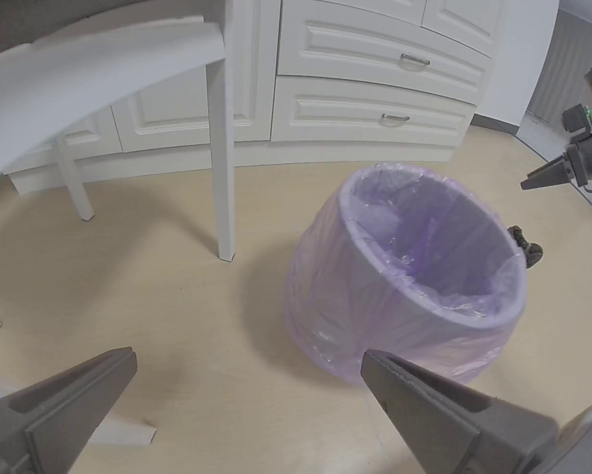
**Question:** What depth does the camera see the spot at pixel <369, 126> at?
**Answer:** That's 733 mm.

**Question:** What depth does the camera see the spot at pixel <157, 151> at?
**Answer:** That's 576 mm.

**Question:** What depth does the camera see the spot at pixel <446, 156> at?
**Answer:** That's 951 mm.

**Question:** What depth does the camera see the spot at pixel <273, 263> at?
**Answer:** That's 486 mm.

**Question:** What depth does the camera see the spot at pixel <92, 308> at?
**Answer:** That's 336 mm.

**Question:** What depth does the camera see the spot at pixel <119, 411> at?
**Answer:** That's 250 mm.

